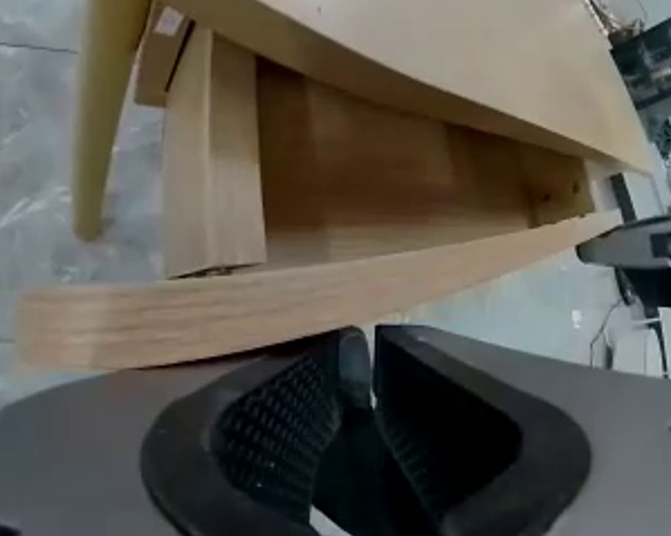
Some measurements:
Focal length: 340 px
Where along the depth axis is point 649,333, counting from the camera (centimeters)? 124.0 centimeters
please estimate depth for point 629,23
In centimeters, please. 157.3 centimeters
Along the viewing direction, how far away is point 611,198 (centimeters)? 191.9 centimeters
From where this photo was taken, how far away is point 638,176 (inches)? 70.3 inches
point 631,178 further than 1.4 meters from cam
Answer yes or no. yes
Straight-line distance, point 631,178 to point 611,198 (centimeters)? 22.2 centimeters
